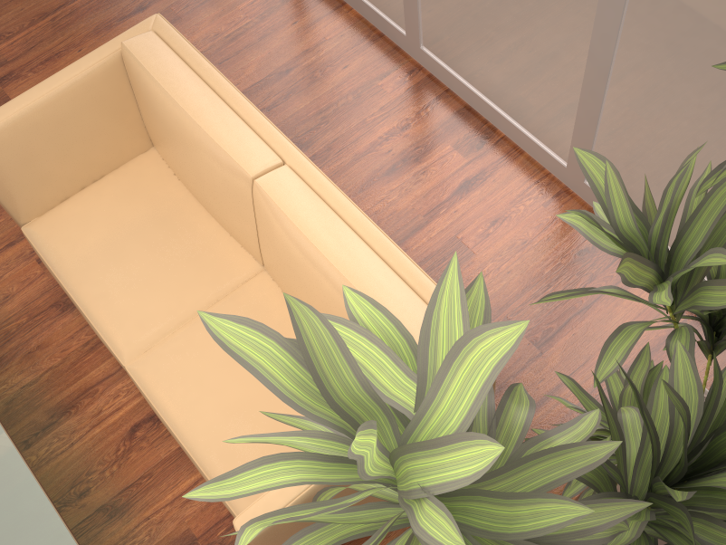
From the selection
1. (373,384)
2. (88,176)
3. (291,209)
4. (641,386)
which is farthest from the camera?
(88,176)

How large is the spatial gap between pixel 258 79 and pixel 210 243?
49.2 inches

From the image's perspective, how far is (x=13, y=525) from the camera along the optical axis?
2.31 metres

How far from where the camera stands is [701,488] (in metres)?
1.50

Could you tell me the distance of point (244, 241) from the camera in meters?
2.84

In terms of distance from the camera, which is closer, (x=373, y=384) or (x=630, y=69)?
(x=373, y=384)

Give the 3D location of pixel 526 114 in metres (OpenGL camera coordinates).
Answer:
(0.67, 0.64, -3.32)

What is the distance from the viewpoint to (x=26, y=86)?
13.2ft

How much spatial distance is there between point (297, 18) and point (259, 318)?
1920 millimetres

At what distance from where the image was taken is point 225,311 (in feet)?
9.13

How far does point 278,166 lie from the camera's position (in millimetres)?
2569

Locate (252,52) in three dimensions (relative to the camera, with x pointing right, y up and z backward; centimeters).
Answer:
(-53, 105, -398)

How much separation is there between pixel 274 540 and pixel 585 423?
45.2 inches

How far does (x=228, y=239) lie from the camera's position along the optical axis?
2944 mm

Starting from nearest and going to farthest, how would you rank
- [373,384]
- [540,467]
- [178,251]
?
[540,467] < [373,384] < [178,251]

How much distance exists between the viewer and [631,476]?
173 cm

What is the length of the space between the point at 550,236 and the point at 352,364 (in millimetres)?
2465

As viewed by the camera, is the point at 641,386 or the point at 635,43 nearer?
the point at 641,386

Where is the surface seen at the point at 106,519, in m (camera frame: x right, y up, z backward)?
(-0.93, -0.89, -2.86)

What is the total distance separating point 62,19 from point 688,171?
3.58m

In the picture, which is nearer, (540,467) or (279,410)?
(540,467)

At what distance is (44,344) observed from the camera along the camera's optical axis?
3266mm

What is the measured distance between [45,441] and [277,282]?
1130 millimetres
